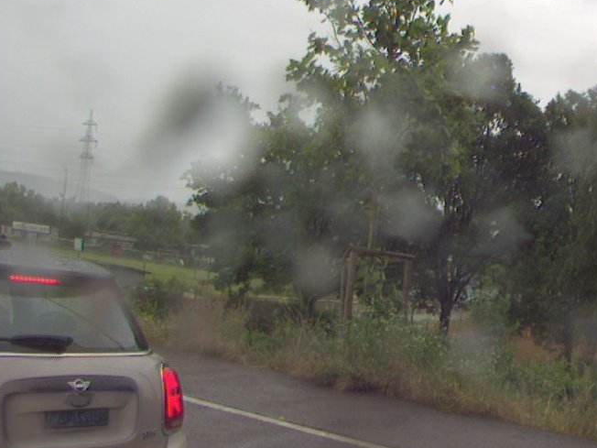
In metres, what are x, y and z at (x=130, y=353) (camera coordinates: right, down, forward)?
(-0.73, 0.55, 4.11)

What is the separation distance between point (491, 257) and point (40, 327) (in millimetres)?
35301

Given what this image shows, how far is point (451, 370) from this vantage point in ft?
30.9

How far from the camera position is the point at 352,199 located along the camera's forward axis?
1567 inches

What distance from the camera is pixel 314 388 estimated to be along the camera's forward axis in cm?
933

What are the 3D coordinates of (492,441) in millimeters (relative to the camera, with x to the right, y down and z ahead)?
(1685, 1811, 7628)

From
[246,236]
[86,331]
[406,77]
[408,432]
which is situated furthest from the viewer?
[246,236]

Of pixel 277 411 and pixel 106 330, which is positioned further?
pixel 277 411

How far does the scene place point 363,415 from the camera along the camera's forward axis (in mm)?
8255

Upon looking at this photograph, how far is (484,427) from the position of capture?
26.8 feet

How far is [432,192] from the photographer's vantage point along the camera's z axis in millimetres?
39655

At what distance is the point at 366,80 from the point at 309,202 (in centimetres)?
3463

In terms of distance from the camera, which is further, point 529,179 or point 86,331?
point 529,179

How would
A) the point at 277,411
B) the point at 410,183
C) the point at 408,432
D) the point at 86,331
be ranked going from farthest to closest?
the point at 410,183 → the point at 277,411 → the point at 408,432 → the point at 86,331

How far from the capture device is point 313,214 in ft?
155

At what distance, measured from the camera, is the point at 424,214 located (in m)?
40.7

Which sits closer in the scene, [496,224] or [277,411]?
[277,411]

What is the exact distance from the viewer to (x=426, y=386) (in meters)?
9.17

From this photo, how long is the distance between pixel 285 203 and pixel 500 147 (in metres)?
9.93

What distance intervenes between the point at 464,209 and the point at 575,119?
11.3 metres

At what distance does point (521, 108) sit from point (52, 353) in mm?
37697

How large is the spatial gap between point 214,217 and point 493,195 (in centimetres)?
1405

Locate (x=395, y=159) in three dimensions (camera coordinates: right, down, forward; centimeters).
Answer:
(132, -83, 1208)
